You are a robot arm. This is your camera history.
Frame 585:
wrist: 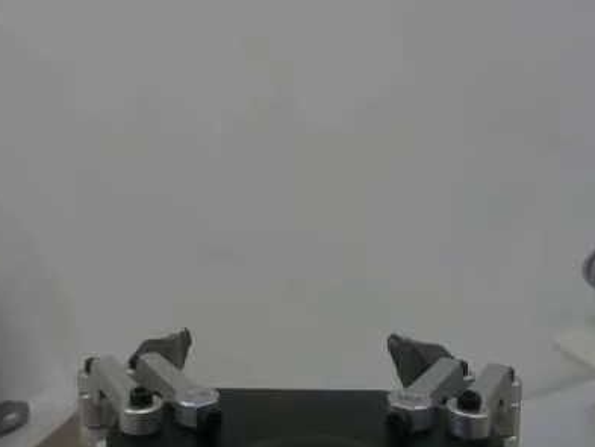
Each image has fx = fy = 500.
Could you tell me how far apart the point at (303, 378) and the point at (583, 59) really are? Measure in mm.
539 mm.
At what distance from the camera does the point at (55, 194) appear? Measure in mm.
710 mm.
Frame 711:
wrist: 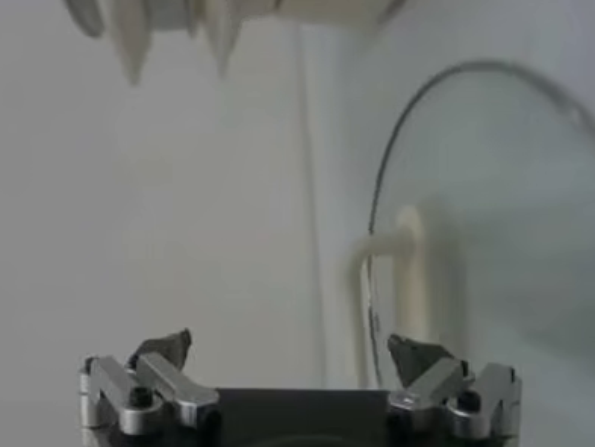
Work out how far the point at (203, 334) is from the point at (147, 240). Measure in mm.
132 mm.
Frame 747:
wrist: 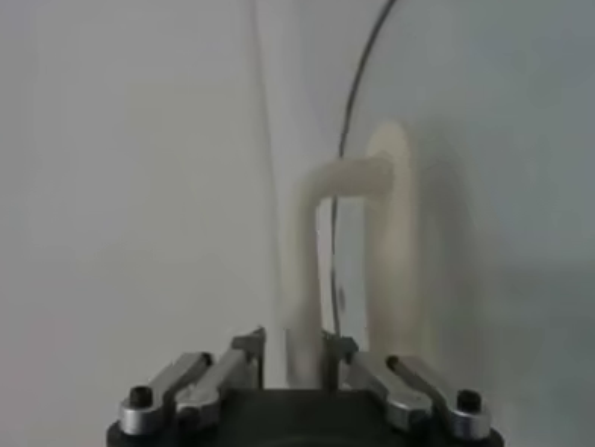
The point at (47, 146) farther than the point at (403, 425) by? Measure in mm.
342 mm.
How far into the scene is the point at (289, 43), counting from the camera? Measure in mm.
425 mm.
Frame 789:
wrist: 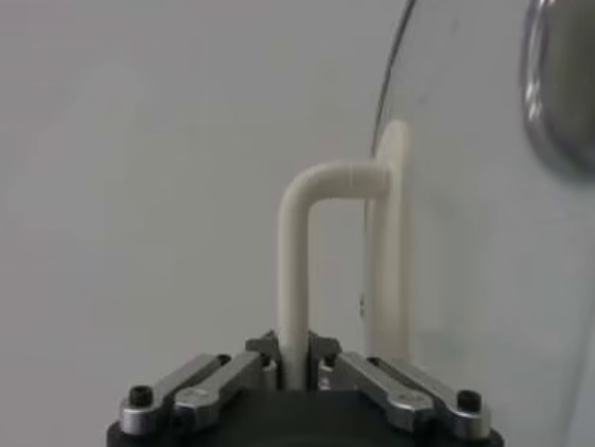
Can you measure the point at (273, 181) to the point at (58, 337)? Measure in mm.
314 mm.
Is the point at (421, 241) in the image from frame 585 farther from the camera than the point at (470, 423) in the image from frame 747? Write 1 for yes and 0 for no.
1
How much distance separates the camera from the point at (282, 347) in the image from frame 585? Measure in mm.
683 mm.
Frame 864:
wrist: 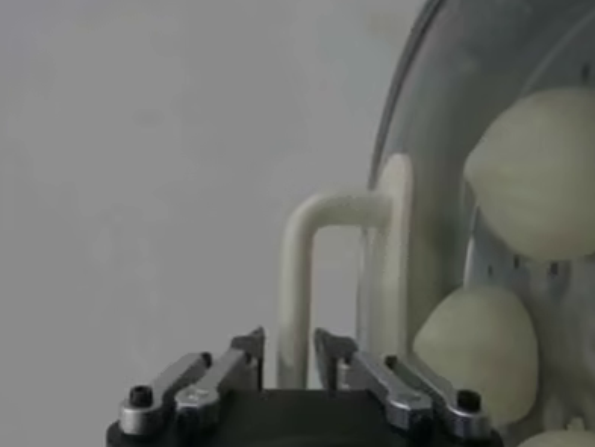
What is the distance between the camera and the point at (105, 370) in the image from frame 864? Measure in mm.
493 mm.
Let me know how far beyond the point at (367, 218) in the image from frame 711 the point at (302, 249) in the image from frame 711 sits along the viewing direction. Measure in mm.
178 mm.
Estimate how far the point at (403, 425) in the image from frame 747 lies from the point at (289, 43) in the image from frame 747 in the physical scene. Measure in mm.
347 mm.
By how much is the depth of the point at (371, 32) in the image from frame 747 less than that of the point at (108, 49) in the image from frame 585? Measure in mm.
416 mm.
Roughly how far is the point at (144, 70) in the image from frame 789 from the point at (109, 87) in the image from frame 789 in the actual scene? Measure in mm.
45 mm.
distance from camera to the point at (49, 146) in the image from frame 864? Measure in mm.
538 mm.
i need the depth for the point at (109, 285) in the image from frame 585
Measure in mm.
706 mm.
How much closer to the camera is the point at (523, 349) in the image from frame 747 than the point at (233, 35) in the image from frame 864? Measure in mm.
382 mm.
